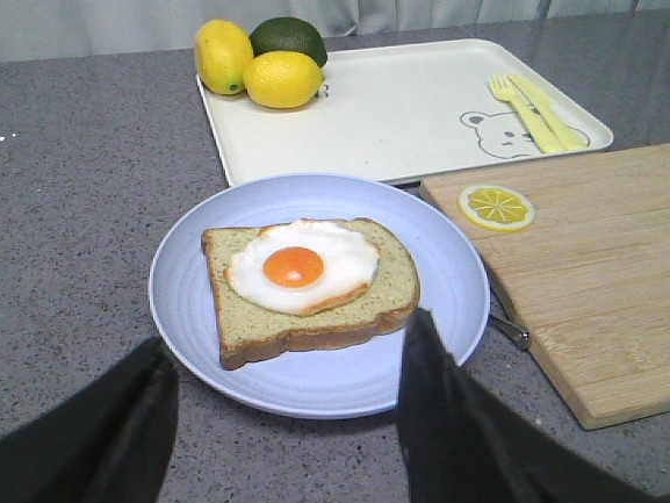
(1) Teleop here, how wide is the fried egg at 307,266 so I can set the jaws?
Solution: approximately 4.0 in
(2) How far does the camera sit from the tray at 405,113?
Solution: approximately 23.8 in
